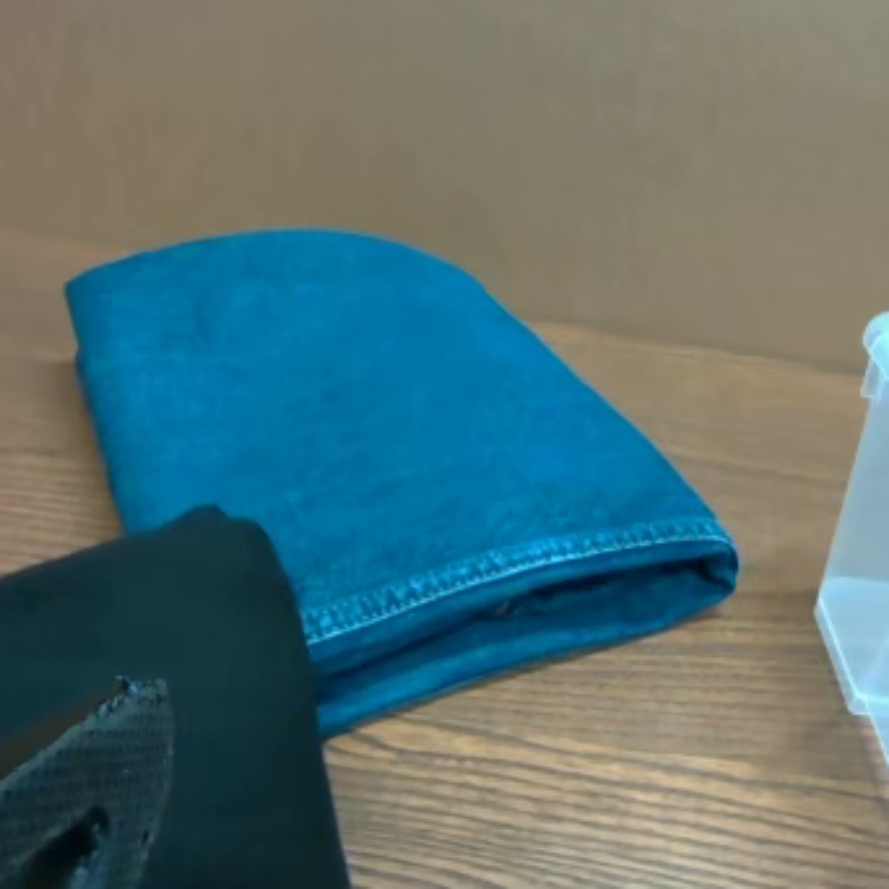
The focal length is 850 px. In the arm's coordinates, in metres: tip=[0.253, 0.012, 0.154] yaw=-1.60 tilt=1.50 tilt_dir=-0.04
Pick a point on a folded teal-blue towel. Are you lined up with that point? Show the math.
Folded teal-blue towel: at (365, 456)
Where the gripper would land if it went straight down: below the image
Gap right in the image ~ -0.064 m
Gap up in the image ~ 0.226 m
Image right, in the arm's axes = (cos(yaw), sin(yaw)) = (cos(-1.60), sin(-1.60)) = (-0.029, -1.000)
Image up, in the arm's axes = (-sin(yaw), cos(yaw)) = (1.000, -0.029)
Move = gap right * image right + gap up * image up = -0.064 * (-0.029, -1.000) + 0.226 * (1.000, -0.029) = (0.228, 0.057) m
Goal = tip + move = (0.253, 0.012) + (0.228, 0.057) = (0.481, 0.069) m
Distance to move = sqrt(0.228**2 + 0.057**2) = 0.235 m
Lined up (within 0.02 m)? 0.235 >= 0.02, so no
